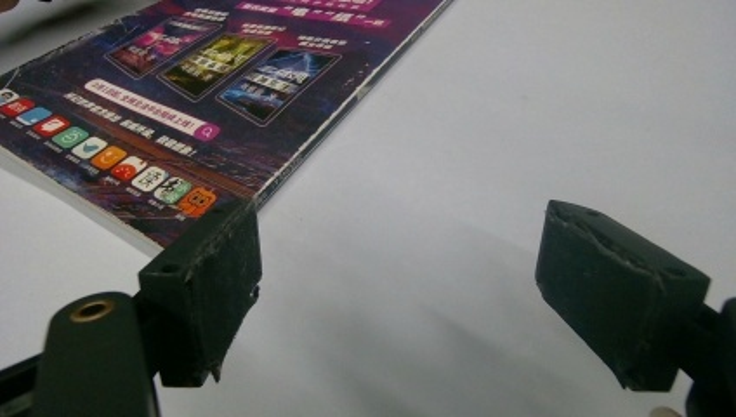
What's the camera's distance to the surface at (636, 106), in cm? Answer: The camera is 18.1cm from the surface at (636, 106).
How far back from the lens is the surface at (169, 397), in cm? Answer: About 10.4cm from the camera.
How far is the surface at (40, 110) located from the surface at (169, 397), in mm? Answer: ~171mm
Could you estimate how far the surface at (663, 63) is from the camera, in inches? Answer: It's 8.0in away.
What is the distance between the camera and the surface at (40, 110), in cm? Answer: It's about 18.8cm away.
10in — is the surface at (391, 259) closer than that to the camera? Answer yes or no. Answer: Yes.
